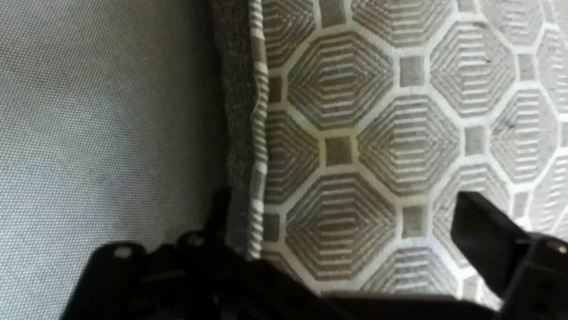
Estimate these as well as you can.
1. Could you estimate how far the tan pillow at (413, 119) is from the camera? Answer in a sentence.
By my estimate, the tan pillow at (413, 119) is 178 mm from the camera.
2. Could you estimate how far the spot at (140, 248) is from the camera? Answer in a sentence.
By my estimate, the spot at (140, 248) is 109 mm from the camera.
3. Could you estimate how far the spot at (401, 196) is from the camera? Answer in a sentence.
By my estimate, the spot at (401, 196) is 172 mm from the camera.
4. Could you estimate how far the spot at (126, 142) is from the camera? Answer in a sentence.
By my estimate, the spot at (126, 142) is 222 mm from the camera.
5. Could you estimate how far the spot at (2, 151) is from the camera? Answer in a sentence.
By my estimate, the spot at (2, 151) is 181 mm from the camera.
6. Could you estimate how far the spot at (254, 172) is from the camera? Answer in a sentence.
By my estimate, the spot at (254, 172) is 170 mm from the camera.
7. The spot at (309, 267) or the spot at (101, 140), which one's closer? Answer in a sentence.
Measured from the camera, the closer of the spot at (101, 140) and the spot at (309, 267) is the spot at (309, 267).
